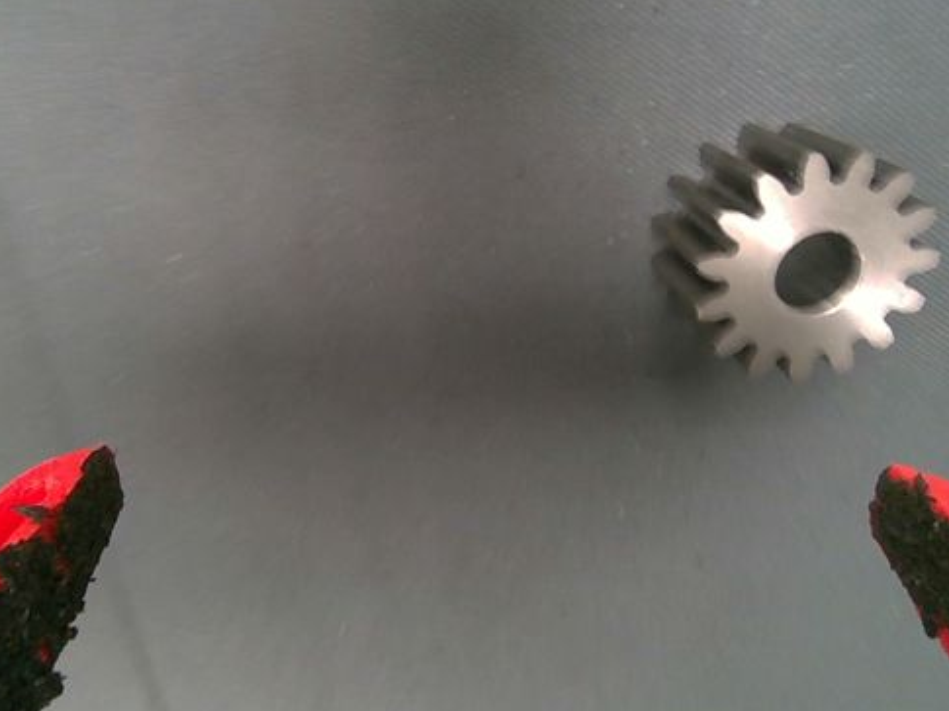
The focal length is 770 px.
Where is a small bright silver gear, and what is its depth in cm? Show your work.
Location: (744, 267)
Opposite edges: (682, 212), (920, 307)
Apparent size = sqrt((920 - 682)**2 + (307 - 212)**2) = 256 px
Physical size ~ 4.5 cm
Depth = focal length * physical size / apparent size = 770 * 4.5 / 256 = 13.5 cm
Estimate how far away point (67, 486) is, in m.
0.08
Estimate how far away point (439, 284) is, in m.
0.16
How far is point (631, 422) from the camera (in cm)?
17.4
